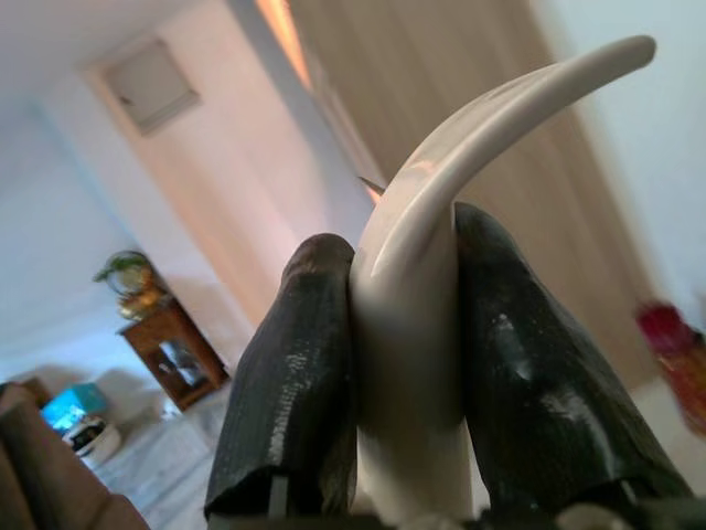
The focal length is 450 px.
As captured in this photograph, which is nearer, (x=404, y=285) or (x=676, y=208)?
(x=404, y=285)

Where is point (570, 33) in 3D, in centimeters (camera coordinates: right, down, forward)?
(40.4, -41.3, 82.9)

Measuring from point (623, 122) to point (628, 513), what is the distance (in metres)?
0.92

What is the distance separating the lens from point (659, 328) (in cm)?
88.0

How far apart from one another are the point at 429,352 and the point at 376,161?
924 millimetres

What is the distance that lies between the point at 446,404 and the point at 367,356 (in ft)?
0.05

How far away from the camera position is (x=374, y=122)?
3.093 ft

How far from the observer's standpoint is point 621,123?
830mm

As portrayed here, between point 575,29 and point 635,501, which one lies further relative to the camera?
point 575,29

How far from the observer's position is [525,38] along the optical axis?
0.90m

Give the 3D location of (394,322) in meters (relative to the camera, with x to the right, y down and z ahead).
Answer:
(0.006, 0.010, 0.069)

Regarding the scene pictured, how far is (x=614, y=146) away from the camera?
2.873 ft

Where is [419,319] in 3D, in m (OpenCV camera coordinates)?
(0.010, 0.010, 0.069)

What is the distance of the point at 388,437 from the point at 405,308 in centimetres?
2.4

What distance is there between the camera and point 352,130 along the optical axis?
3.181ft

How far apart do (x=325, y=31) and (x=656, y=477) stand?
3.174 feet

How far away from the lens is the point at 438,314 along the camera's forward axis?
2.72 inches

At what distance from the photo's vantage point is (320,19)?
895mm

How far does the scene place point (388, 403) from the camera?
0.07 meters

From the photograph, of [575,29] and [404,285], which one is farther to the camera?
[575,29]

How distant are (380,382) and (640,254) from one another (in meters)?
1.11
